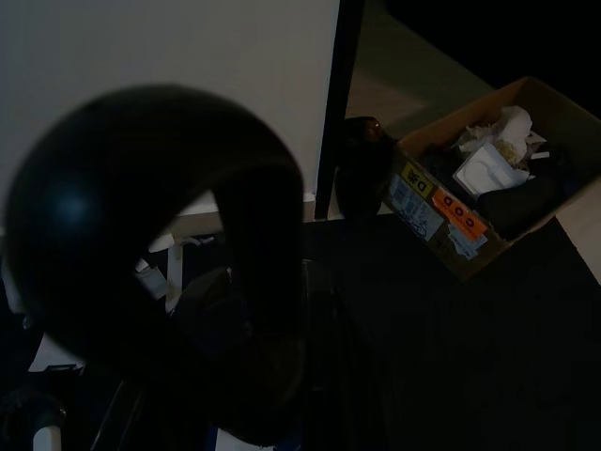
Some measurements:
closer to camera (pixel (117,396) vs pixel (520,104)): Pixel (117,396).
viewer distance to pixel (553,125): 84 cm.
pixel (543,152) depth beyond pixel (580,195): 11 cm.
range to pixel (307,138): 64 cm.
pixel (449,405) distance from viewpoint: 61 cm.
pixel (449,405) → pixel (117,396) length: 67 cm.
